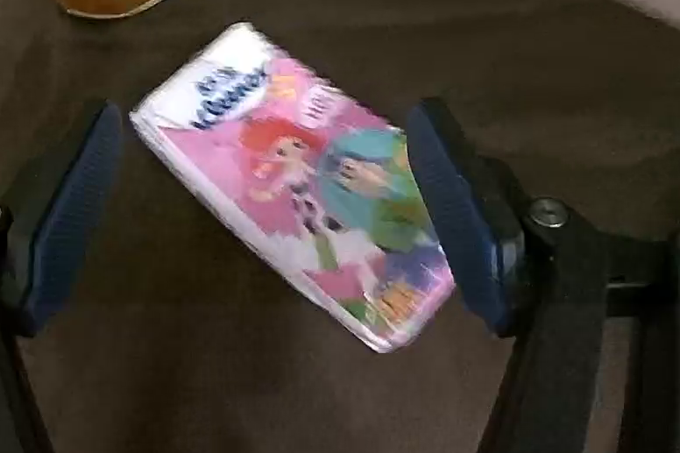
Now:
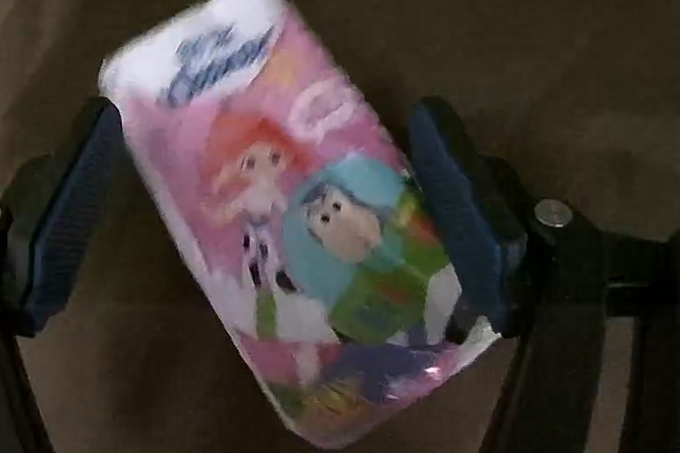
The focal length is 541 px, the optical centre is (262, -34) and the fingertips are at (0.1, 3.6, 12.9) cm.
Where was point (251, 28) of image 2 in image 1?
[249, 63]
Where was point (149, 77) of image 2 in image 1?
[180, 110]
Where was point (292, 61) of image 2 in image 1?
[290, 79]
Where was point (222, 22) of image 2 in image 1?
[223, 63]
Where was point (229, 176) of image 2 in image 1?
[267, 163]
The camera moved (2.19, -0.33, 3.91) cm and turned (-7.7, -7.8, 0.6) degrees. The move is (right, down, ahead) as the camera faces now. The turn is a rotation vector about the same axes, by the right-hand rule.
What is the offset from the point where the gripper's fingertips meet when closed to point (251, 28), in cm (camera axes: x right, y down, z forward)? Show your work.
Match in image 1: (249, 63)
Lens distortion: small
Corrected for the turn = (249, 63) rotated by (7.7, 7.8, -0.6) degrees = (323, -11)
Parallax in x = 323 − 251 = 72 px
Pixels from centre = 323 − 262 = 61 px
Depth = (focal length × move right − pixels from centre × move ahead) ÷ parallax = (541 × 2.19 − 61 × 3.91) ÷ 72 = (1184.79 − 238.51) ÷ 72 = 946.28 ÷ 72 = 13.1 cm
Right of the camera = (x − centre x) × depth ÷ focal length = (251 − 262) × 13.1 ÷ 541 = -0.3 cm
Down from the camera = (y − centre y) × depth ÷ focal length = (28 − (-34)) × 13.1 ÷ 541 = 1.5 cm
Offset = (right, down, depth) − fingertips = (-0.3, 1.5, 13.1) − (0.1, 3.6, 12.9) = (-0.4, -2.1, 0.2) cm
Between the fingers? no
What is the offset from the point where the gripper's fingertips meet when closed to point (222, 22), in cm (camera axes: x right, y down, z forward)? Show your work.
Match in image 1: (223, 63)
Lens distortion: small
Corrected for the turn = (223, 63) rotated by (7.7, 7.8, -0.6) degrees = (298, -11)
Parallax in x = 298 − 222 = 76 px
Pixels from centre = 298 − 262 = 36 px
Depth = (focal length × move right − pixels from centre × move ahead) ÷ parallax = (541 × 2.19 − 36 × 3.91) ÷ 76 = (1184.79 − 140.76) ÷ 76 = 1044.03 ÷ 76 = 13.7 cm
Right of the camera = (x − centre x) × depth ÷ focal length = (222 − 262) × 13.7 ÷ 541 = -1.0 cm
Down from the camera = (y − centre y) × depth ÷ focal length = (22 − (-34)) × 13.7 ÷ 541 = 1.4 cm
Offset = (right, down, depth) − fingertips = (-1.0, 1.4, 13.7) − (0.1, 3.6, 12.9) = (-1.1, -2.2, 0.8) cm
Between the fingers? no
